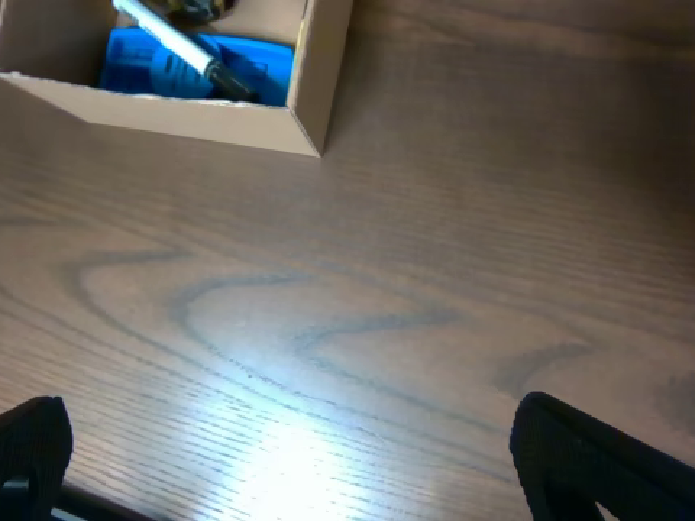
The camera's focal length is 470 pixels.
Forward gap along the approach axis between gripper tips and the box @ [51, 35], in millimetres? The box @ [51, 35] is 277 millimetres ahead.
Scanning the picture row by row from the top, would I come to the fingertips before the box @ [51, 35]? No.
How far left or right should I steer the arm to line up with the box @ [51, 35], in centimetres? Just about 16.1 centimetres left.
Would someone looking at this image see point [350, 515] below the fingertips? Yes.
